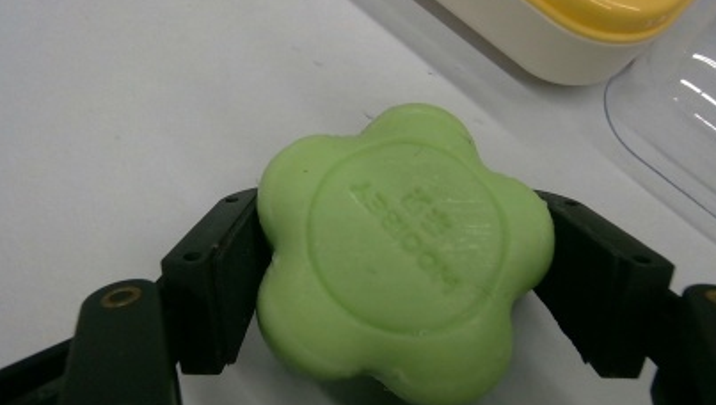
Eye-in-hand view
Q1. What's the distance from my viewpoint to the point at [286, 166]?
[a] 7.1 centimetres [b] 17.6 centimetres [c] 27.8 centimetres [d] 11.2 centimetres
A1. a

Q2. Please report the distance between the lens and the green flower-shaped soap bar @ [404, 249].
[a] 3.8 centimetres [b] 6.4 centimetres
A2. b

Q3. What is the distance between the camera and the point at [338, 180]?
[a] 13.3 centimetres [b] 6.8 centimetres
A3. b

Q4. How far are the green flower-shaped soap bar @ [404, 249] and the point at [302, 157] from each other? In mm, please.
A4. 25 millimetres

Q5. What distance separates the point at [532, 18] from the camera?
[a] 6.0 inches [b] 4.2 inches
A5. b

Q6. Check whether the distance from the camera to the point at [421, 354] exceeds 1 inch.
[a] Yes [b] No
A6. a

